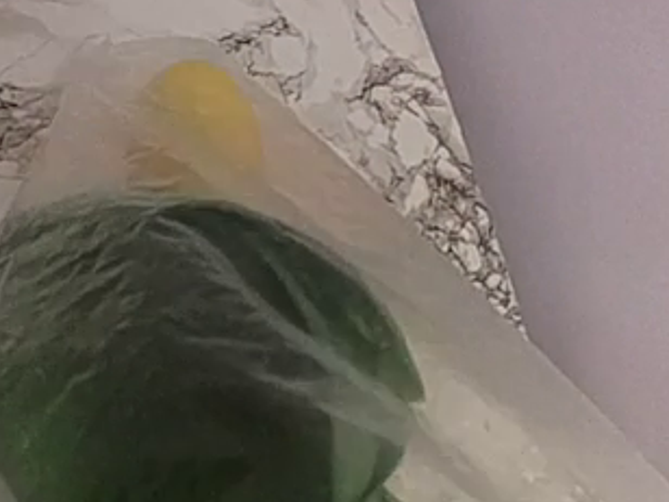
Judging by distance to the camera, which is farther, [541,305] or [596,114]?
[541,305]

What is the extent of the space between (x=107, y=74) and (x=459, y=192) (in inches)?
11.98

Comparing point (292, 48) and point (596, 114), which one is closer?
point (292, 48)

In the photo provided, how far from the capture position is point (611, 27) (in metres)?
0.526

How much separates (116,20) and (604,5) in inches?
14.81

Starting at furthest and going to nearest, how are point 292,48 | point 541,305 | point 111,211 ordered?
point 541,305 → point 292,48 → point 111,211

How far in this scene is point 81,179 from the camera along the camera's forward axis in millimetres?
294

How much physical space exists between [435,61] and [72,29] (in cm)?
36.9

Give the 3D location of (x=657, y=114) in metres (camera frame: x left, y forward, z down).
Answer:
(-0.244, 0.517, -0.107)

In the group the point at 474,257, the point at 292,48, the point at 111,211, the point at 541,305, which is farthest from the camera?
the point at 541,305

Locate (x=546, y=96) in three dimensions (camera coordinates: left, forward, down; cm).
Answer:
(-16.9, 56.7, -12.6)

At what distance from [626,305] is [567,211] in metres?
0.089

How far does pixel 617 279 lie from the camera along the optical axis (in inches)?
21.88

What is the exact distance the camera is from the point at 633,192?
53.8 cm

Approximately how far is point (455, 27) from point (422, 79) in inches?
3.38

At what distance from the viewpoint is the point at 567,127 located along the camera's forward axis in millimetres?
561

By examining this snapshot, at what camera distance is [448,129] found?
565 millimetres

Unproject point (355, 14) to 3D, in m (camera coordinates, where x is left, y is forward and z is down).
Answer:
(-0.013, 0.506, -0.169)

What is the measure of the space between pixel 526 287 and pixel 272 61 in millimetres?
304

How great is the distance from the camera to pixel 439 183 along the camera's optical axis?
0.532 m

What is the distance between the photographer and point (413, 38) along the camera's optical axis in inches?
22.01

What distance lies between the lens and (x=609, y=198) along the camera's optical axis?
1.807 ft

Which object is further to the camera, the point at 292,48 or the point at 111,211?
the point at 292,48
